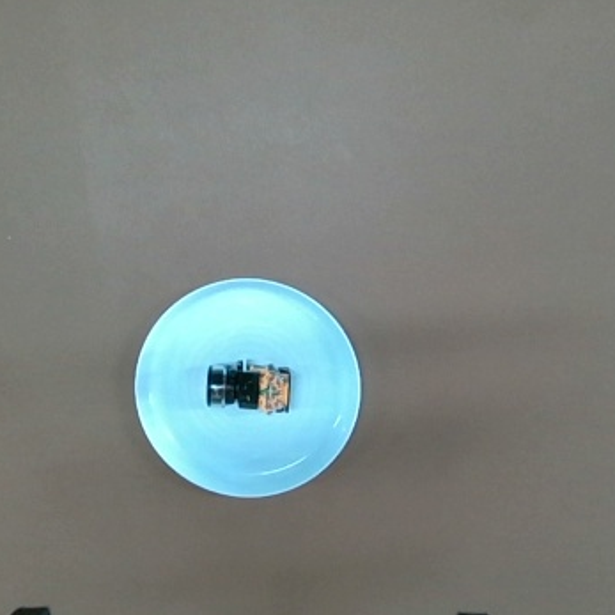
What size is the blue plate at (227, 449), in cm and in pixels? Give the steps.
Real size ≈ 18.5 cm
Edge pixels: (147, 337), (348, 438)
Size in pixels = √((348 - 147)² + (438 - 337)²) = 225 px
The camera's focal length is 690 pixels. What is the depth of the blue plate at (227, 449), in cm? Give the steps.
Depth = focal length × real size / size in pixels = 690 × 18.5 / 225 = 56.7 cm
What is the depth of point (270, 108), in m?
0.531
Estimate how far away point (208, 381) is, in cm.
55.2
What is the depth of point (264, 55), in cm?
52.2
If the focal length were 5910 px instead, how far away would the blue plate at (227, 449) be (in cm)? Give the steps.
Depth = focal length × real size / size in pixels = 5910 × 18.5 / 225 = 485.9 cm
